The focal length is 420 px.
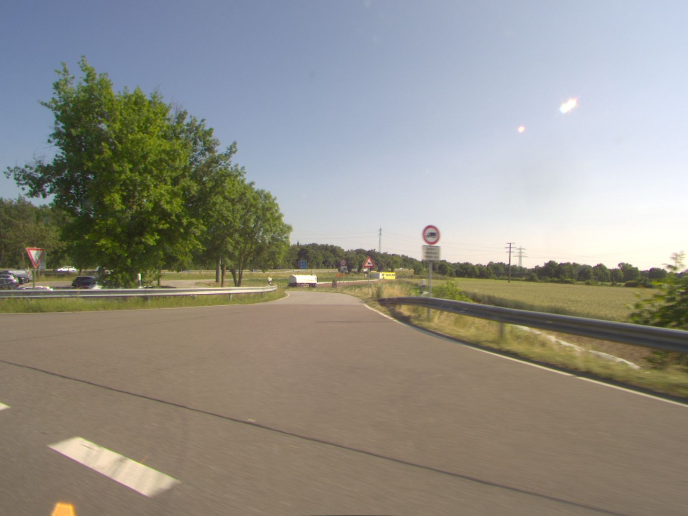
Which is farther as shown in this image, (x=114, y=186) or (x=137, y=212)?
(x=137, y=212)

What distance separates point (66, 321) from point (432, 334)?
10.3 meters

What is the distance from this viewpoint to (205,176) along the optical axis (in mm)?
21418

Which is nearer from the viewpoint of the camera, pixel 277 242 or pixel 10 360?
pixel 10 360

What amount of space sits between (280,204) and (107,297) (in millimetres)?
21585

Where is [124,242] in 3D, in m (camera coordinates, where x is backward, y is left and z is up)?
(-20.52, 10.58, 0.71)

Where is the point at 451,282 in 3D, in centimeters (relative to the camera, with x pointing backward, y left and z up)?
(-2166, -554, -120)

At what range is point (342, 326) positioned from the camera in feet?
37.5

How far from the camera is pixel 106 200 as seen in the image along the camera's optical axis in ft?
55.5

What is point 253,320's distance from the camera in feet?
41.2

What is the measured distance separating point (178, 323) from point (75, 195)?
11.9 metres

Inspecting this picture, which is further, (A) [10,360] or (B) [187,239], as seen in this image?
(B) [187,239]

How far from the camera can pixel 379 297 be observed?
73.4ft

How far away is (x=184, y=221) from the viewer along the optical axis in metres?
20.3

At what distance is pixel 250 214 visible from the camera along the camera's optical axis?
3386cm

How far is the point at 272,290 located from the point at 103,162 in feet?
43.8

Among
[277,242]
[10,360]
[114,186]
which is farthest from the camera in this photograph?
[277,242]

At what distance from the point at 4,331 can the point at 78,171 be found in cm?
966

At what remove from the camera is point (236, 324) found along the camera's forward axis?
453 inches

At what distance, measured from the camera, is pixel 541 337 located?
11.4 metres

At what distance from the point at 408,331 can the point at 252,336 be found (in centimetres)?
380

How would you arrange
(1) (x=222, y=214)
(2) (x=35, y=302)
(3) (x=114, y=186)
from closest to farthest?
(2) (x=35, y=302) → (3) (x=114, y=186) → (1) (x=222, y=214)

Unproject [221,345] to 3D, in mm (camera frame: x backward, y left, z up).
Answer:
(-8195, 2366, -1648)
